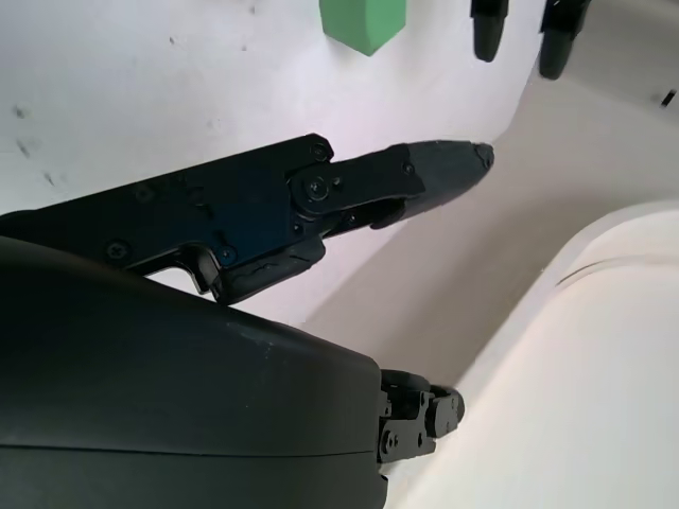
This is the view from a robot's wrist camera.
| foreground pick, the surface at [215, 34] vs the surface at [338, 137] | surface at [215, 34] |
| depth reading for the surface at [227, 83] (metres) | 0.295 |
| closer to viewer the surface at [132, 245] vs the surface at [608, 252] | surface at [132, 245] |
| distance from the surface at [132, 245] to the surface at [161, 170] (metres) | 0.251 |
